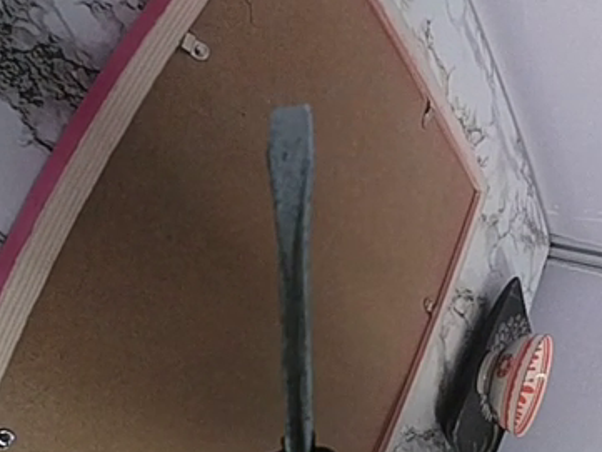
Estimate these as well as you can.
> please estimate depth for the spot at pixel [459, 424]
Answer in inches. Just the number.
21.0
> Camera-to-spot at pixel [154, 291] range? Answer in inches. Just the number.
9.1
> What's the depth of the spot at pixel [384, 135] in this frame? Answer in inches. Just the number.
13.8
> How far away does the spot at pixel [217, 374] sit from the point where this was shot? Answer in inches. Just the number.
10.4
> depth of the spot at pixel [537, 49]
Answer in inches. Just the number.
19.9
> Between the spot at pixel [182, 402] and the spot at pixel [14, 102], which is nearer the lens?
spot at pixel [14, 102]
